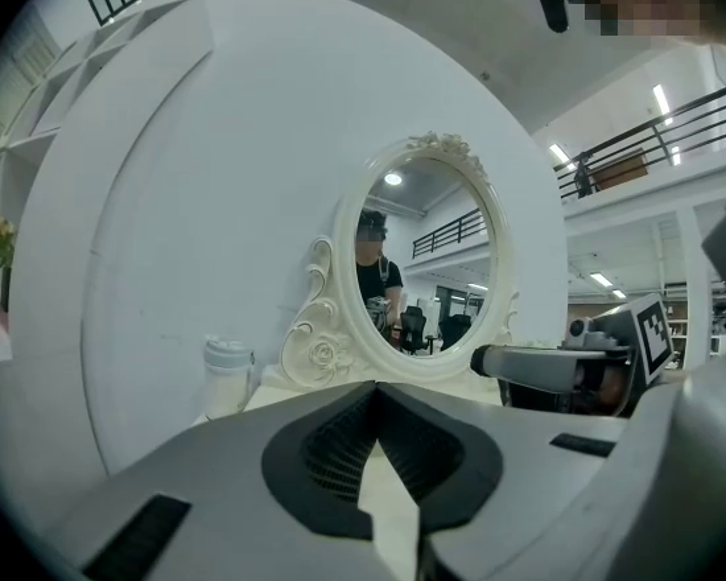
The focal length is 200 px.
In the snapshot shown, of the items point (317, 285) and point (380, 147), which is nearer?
point (317, 285)

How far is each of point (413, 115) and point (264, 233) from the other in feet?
2.077

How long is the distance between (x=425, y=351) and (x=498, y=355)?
0.391m

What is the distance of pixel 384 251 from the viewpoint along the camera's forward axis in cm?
49.6

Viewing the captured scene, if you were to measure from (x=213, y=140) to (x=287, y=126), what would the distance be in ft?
0.710

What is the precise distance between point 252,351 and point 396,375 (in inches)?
12.30

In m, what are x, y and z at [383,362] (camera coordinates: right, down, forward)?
(0.044, 0.159, 0.426)

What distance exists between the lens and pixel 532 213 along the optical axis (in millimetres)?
654

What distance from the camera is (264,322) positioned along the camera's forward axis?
1.422 feet

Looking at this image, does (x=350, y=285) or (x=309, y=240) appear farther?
(x=309, y=240)

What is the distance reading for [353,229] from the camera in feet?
1.376

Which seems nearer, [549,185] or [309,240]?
[309,240]

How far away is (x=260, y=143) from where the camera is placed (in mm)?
434

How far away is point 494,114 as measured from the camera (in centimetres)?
66.3

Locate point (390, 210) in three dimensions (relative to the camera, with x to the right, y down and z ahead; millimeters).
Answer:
(70, -213, 500)

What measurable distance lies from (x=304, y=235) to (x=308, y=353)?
0.870ft

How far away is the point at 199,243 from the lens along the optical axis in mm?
401

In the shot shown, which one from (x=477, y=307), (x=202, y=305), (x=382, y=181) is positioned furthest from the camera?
(x=477, y=307)

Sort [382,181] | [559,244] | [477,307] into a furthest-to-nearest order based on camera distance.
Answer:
[559,244], [477,307], [382,181]

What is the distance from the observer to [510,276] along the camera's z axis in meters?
0.532

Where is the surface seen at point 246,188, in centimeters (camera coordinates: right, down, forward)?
(-29.5, -25.0, 42.7)

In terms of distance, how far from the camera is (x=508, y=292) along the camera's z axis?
52.5 centimetres

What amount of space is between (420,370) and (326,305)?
0.263m
